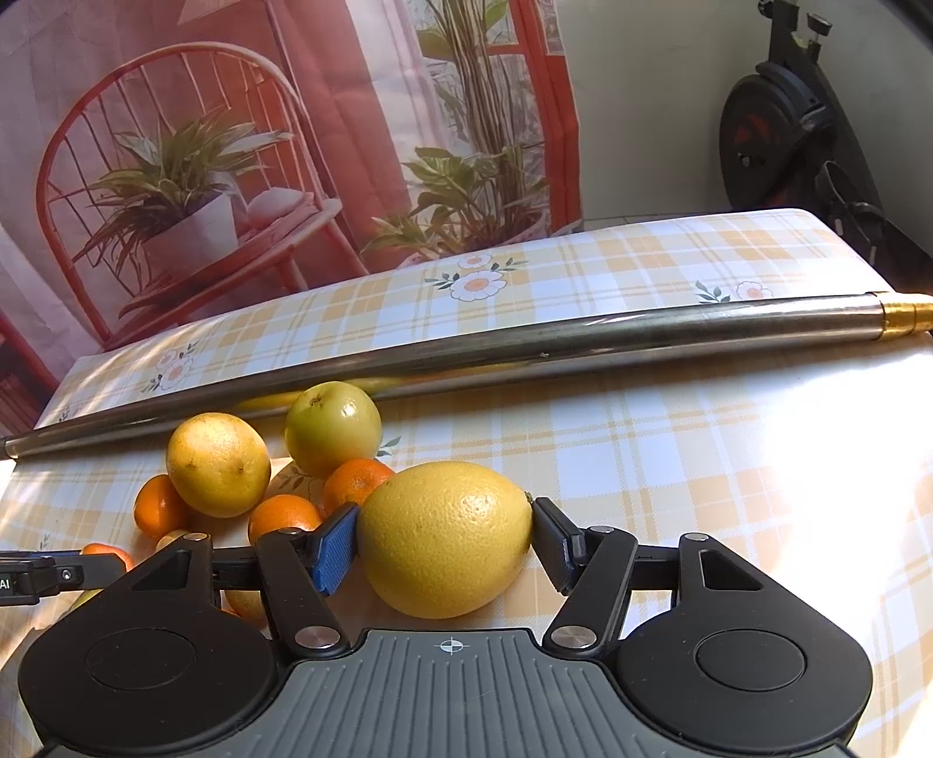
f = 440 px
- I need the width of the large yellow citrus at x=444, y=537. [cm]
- roughly 5.1 centimeters
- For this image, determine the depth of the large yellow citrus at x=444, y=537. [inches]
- The depth is 4.5 inches.
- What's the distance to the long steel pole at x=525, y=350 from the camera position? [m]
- It's about 0.203 meters away.
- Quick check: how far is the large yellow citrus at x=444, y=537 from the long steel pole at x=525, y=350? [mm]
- Somewhere around 116 millimeters.
